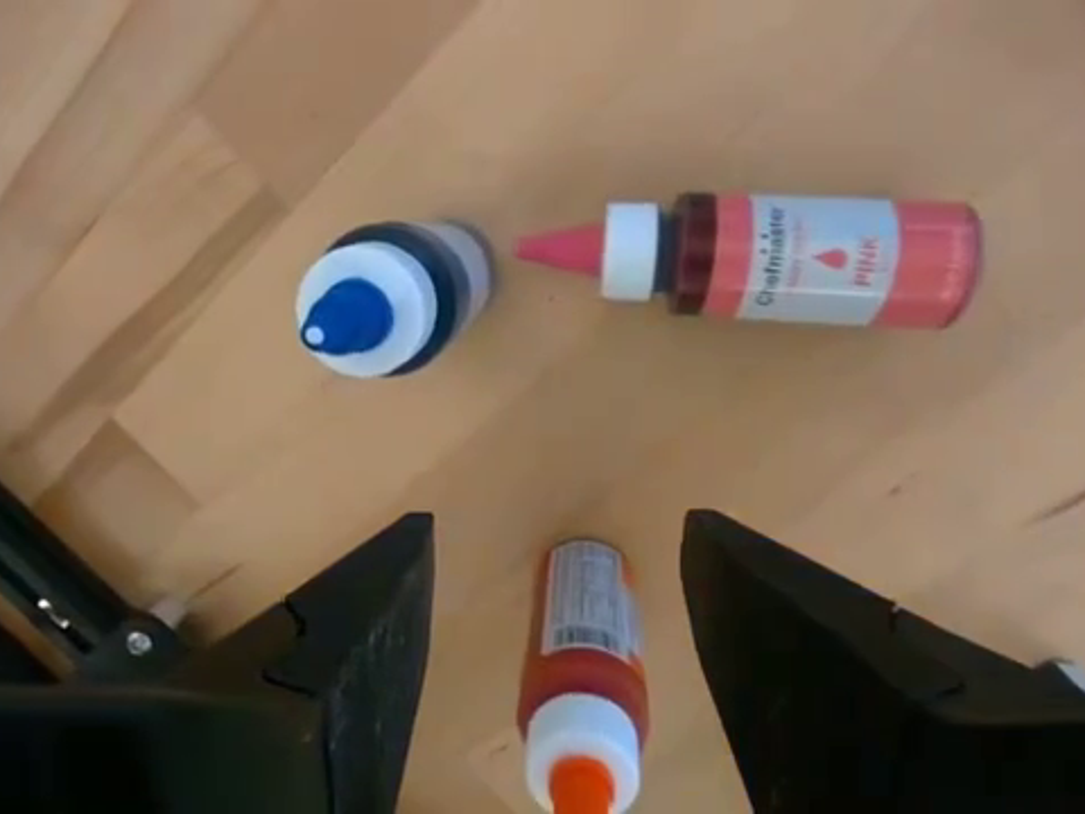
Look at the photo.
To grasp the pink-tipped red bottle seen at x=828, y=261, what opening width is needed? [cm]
Close to 3.3 centimetres.
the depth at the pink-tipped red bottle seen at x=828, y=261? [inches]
Around 7.4 inches.
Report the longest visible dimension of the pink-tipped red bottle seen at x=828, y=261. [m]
Maybe 0.122 metres.
